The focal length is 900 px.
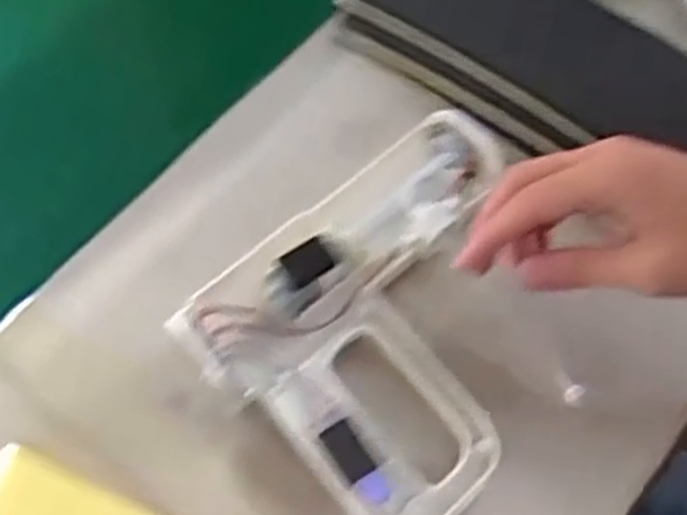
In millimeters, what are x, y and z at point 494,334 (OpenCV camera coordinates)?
(86, 45, 505)

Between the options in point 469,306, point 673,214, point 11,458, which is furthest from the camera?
point 469,306

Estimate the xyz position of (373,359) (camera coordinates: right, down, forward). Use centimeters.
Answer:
(1.7, 5.9, 50.6)

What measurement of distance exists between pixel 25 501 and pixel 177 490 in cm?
7.6

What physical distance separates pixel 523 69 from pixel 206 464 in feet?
1.013

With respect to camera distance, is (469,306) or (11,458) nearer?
(11,458)

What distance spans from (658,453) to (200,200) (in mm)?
299

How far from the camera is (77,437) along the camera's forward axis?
479 millimetres

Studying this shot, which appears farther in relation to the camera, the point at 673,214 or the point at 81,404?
the point at 81,404

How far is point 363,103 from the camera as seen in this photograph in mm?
588

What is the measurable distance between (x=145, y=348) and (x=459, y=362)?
0.584ft

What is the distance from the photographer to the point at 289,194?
55.9 centimetres

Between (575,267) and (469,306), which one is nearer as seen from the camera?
(575,267)

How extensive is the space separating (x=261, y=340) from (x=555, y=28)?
27.2cm

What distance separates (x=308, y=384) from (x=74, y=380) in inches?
5.22

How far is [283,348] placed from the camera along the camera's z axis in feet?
1.626

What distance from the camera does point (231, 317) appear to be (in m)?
0.497

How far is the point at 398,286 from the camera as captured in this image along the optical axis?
525 millimetres

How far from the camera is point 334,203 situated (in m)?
0.544

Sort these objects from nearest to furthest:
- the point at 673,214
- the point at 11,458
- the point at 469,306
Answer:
the point at 673,214 → the point at 11,458 → the point at 469,306

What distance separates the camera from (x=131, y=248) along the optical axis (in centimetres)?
52.9

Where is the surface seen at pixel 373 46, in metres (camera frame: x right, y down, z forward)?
(0.020, -0.137, 0.602)

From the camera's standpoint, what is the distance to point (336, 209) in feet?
1.794
